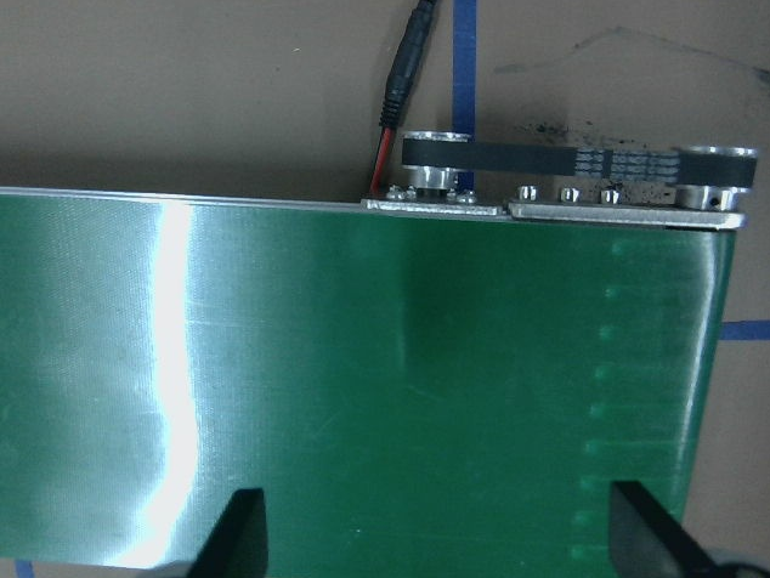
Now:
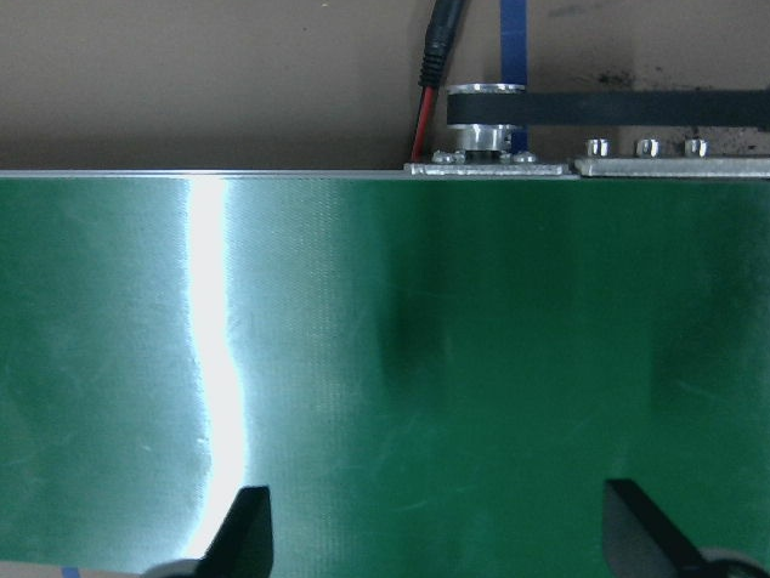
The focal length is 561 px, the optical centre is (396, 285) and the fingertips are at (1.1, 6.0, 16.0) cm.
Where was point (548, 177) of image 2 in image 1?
[484, 217]
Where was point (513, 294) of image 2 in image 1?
[452, 317]
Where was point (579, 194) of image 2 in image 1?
[511, 233]
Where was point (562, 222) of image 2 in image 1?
[495, 257]
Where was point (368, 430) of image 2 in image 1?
[324, 434]
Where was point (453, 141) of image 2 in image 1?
[407, 179]
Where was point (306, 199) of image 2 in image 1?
[270, 226]
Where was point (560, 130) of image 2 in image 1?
[501, 173]
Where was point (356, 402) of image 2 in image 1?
[312, 408]
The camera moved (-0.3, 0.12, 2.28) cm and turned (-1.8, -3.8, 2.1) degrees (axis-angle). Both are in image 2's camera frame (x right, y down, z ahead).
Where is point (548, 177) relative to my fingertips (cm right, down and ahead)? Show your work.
Same point in image 1: (484, 217)
Lens distortion: small
With the camera's turn undone = (484, 217) rotated by (1.8, 3.8, -2.1) degrees = (520, 194)
Disparity in x = 520 - 548 = -28 px
Pixels from centre = 520 - 396 = 124 px
Depth = (focal length * move right - pixels from centre * move ahead) / disparity = (561 * (-0.3) - 124 * 2.28) / (-28) = (-168.3 - 282.72) / (-28) = -451.02 / (-28) = 16.1 cm
Right of the camera = (x - centre x) * depth / focal length = (548 - 396) * 16.1 / 561 = 4.4 cm
Down from the camera = (y - centre y) * depth / focal length = (177 - 285) * 16.1 / 561 = -3.1 cm
From the fingertips = (right, down, depth) - fingertips = (4.4, -3.1, 16.1) - (1.1, 6.0, 16.0) = (3.3, -9.1, 0.1) cm
If I closed now, would that point be between the fingertips? no
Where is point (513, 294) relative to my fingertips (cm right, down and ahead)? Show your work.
Same point in image 1: (452, 317)
Lens distortion: small
With the camera's turn undone = (452, 317) rotated by (1.8, 3.8, -2.1) degrees = (491, 297)
Disparity in x = 491 - 513 = -22 px
Pixels from centre = 491 - 396 = 95 px
Depth = (focal length * move right - pixels from centre * move ahead) / disparity = (561 * (-0.3) - 95 * 2.28) / (-22) = (-168.3 - 216.6) / (-22) = -384.9 / (-22) = 17.5 cm
Right of the camera = (x - centre x) * depth / focal length = (513 - 396) * 17.5 / 561 = 3.6 cm
Down from the camera = (y - centre y) * depth / focal length = (294 - 285) * 17.5 / 561 = 0.3 cm
From the fingertips = (right, down, depth) - fingertips = (3.6, 0.3, 17.5) - (1.1, 6.0, 16.0) = (2.5, -5.7, 1.5) cm
If I closed now, would that point be between the fingertips? no
